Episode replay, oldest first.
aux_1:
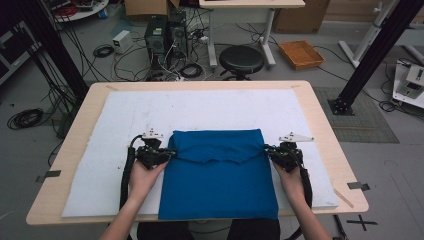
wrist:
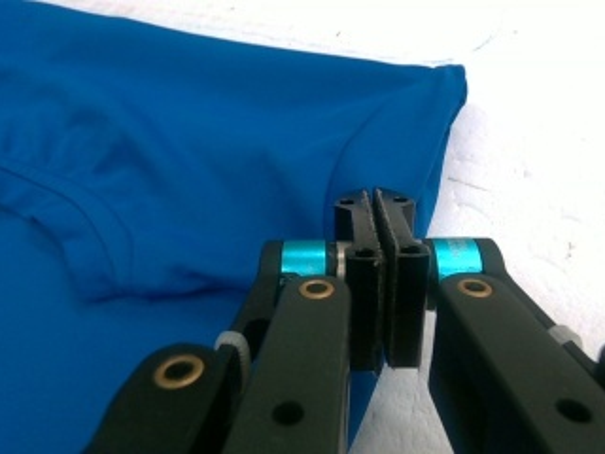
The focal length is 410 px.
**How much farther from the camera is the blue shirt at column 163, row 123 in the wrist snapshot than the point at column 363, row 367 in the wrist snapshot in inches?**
About 3.9 inches

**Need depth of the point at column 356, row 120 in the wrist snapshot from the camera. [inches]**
About 6.5 inches

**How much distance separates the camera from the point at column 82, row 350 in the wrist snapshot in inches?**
About 4.7 inches

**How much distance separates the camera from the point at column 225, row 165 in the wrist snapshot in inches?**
About 6.4 inches

